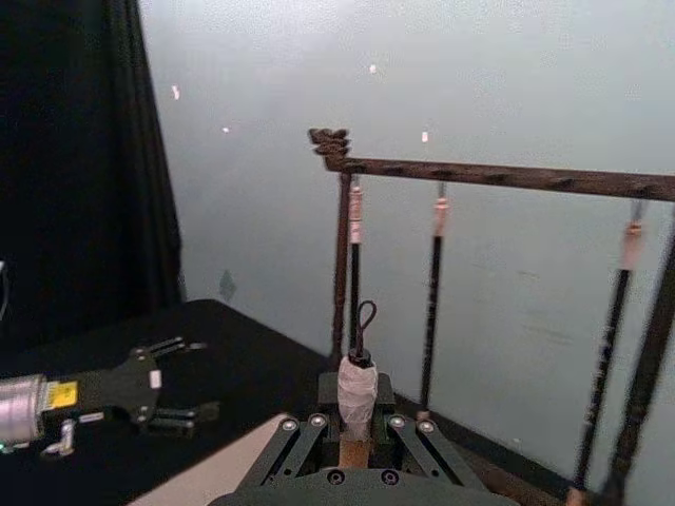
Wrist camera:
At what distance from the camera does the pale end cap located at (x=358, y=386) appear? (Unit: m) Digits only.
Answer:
0.138
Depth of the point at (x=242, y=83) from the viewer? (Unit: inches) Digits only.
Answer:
27.8
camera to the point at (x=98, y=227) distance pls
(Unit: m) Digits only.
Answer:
0.893
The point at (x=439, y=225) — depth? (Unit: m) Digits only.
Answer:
0.306
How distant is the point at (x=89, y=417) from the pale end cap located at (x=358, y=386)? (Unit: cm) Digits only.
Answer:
34.5
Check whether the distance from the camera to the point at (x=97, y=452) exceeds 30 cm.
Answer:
yes
